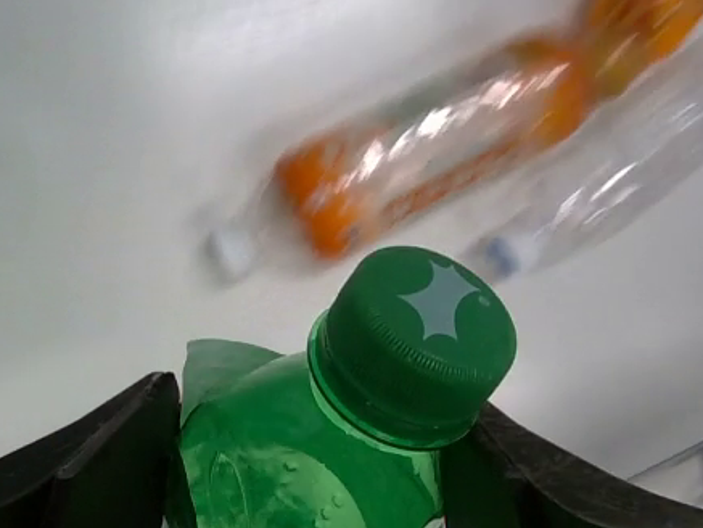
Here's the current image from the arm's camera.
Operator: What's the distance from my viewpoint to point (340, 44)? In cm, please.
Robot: 37.6
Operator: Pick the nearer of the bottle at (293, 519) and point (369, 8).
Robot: bottle at (293, 519)
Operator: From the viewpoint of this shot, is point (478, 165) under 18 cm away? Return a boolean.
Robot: False
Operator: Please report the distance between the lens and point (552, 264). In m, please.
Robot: 0.426
